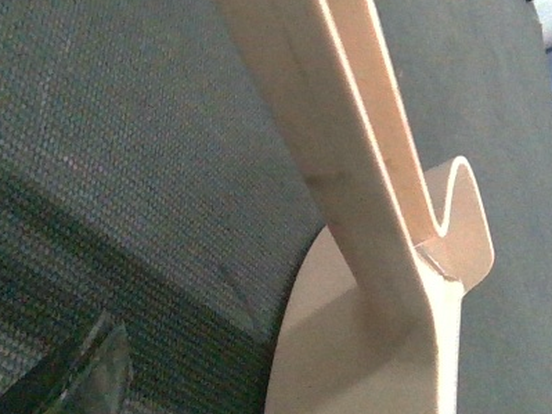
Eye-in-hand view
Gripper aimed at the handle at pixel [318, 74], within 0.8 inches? no
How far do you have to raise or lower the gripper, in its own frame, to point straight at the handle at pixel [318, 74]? up: 1.6 inches
